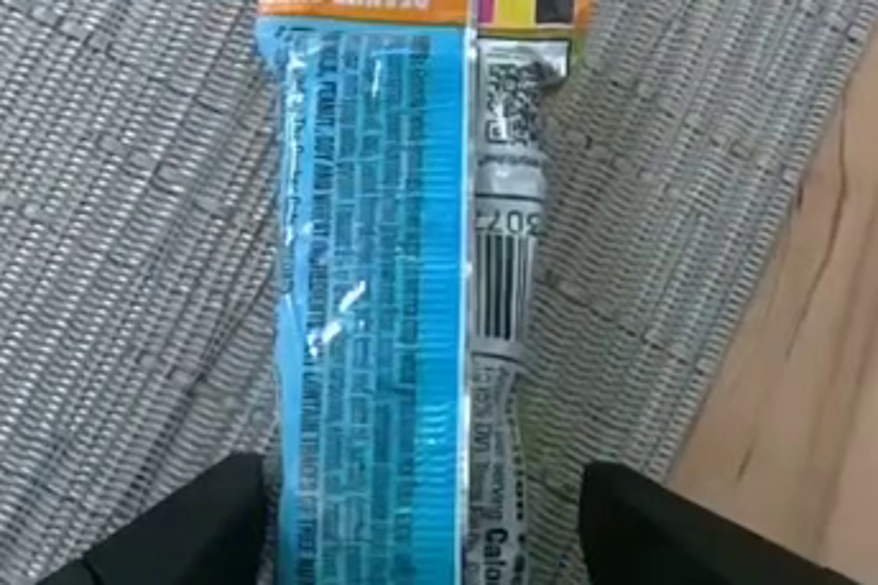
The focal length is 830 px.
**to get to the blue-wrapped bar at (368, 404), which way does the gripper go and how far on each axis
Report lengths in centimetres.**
left: 0.9 centimeters, then up: 1.8 centimeters, then back: 0.9 centimeters

